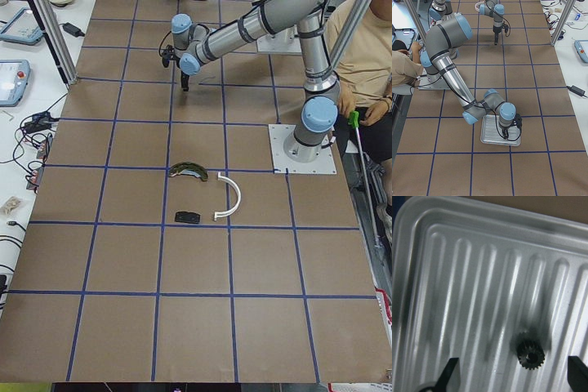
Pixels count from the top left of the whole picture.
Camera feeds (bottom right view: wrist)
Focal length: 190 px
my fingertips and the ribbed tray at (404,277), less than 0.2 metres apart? yes
